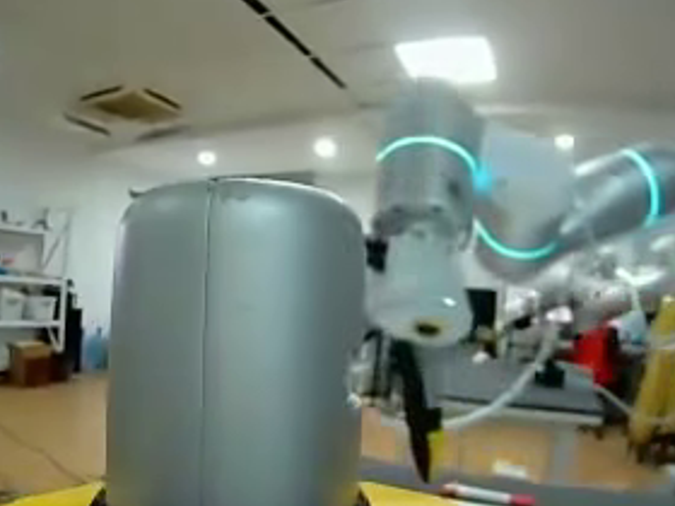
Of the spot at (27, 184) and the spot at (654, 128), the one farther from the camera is the spot at (27, 184).
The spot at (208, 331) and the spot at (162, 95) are 4.28 m apart.
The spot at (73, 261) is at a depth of 4.78 m.
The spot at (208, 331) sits 0.07 m from the camera.
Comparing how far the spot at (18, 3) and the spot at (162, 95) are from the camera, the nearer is the spot at (18, 3).
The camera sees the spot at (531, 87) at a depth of 3.53 m.
